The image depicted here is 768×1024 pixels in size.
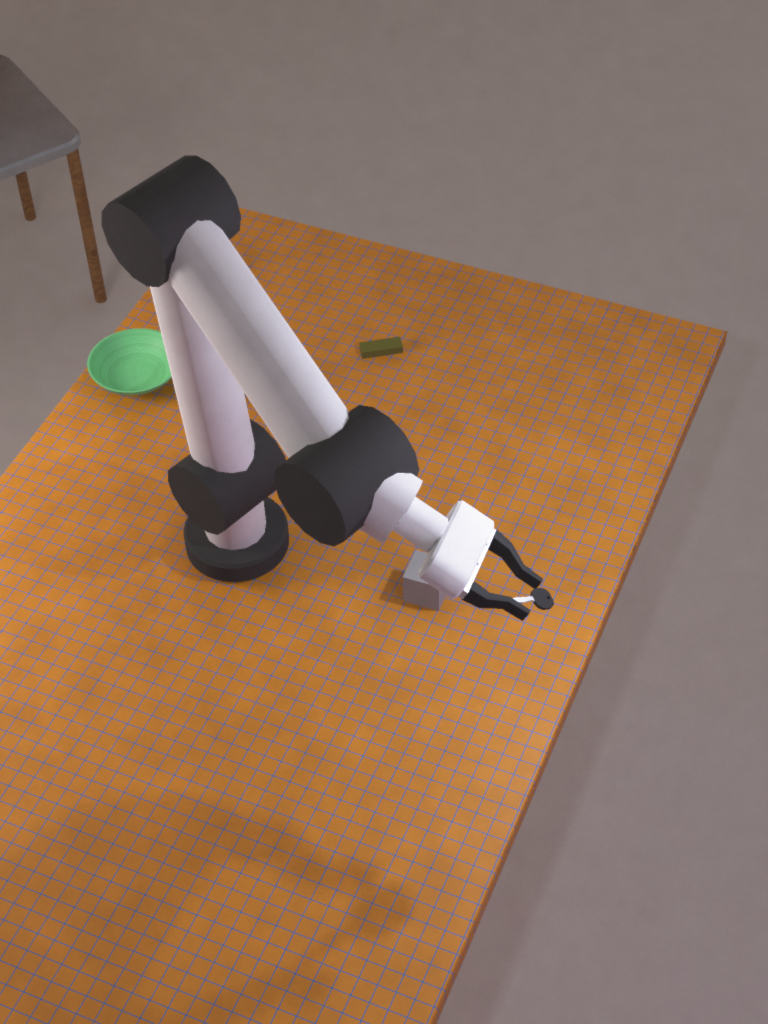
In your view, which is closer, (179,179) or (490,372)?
(179,179)

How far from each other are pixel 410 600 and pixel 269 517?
22.3 centimetres

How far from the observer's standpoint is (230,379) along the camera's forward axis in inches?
78.25

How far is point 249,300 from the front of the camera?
178.9 centimetres

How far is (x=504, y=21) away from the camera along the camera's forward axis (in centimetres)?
471.3

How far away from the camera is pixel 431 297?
2.551 metres

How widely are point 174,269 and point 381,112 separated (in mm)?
2747

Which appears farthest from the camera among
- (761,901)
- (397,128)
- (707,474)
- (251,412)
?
(397,128)

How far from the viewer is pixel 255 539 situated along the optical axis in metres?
2.176

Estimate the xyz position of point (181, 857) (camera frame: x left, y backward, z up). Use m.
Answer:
(0.232, -1.910, -0.396)

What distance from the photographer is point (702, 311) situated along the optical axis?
152.59 inches

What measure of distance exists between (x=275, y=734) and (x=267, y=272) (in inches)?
34.08

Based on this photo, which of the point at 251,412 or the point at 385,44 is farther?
the point at 385,44

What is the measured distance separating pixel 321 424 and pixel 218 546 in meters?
0.477

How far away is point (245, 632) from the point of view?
2.126m

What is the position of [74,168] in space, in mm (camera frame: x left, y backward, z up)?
(678, -3654, 752)

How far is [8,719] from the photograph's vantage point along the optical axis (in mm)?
2044
